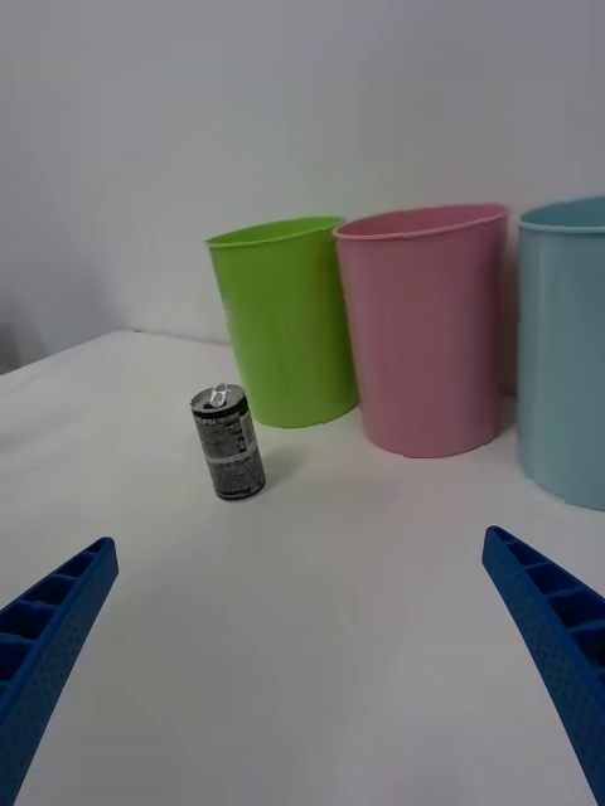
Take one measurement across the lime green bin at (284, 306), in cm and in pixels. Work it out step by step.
Actual span ≈ 26.4 cm
Edge pixels: (272, 223), (317, 422)
Span in pixels = sqrt((317 - 272)^2 + (422 - 223)^2) = 204 px
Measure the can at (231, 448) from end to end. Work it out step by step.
Actual span ≈ 11.2 cm
Edge pixels: (213, 386), (246, 498)
Span in pixels = sqrt((246 - 213)^2 + (498 - 386)^2) = 117 px
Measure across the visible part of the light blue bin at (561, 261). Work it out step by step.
Actual span ≈ 25.1 cm
Edge pixels: (561, 203), (561, 496)
Span in pixels = 496 - 203 = 293 px
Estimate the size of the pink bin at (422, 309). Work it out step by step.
Actual span ≈ 26.7 cm
Edge pixels: (420, 210), (447, 455)
Span in pixels = sqrt((447 - 420)^2 + (455 - 210)^2) = 246 px
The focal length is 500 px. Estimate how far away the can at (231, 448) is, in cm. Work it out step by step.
Distance = focal length * actual span / span in pixels = 500 * 11.2 / 117 = 47.9 cm
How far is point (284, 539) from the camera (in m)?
0.423
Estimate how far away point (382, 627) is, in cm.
33.0
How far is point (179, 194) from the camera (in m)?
0.793
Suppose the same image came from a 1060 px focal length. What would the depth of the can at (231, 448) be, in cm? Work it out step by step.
Distance = focal length * actual span / span in pixels = 1060 * 11.2 / 117 = 101.5 cm
